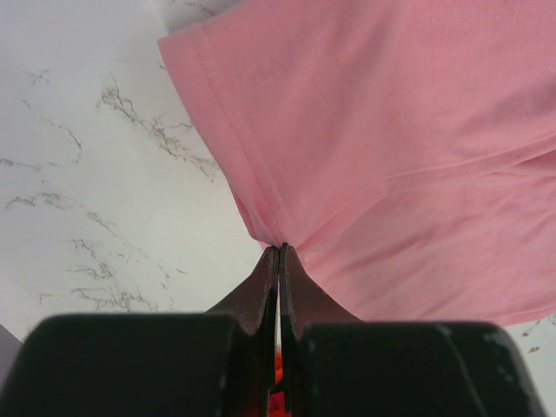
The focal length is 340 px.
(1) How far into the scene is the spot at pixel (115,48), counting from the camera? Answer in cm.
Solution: 18.5 cm.
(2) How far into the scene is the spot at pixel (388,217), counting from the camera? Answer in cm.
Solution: 24.1 cm.
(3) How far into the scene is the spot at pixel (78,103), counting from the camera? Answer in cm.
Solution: 19.8 cm.
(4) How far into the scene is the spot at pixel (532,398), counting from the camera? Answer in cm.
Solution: 3.0 cm.
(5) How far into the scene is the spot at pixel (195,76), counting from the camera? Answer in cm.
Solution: 19.4 cm.
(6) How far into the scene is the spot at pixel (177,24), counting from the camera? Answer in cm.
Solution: 18.0 cm.
